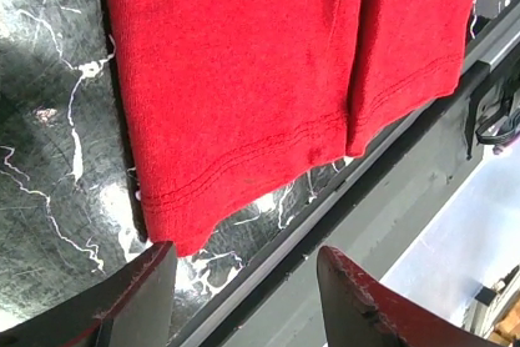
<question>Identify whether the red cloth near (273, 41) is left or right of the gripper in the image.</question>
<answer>That's right.</answer>
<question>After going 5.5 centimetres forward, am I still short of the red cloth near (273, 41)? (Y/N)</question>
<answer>Y.</answer>
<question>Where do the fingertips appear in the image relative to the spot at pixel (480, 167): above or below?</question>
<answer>In the image, the fingertips are below the spot at pixel (480, 167).</answer>
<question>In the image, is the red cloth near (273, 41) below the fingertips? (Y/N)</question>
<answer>N.</answer>
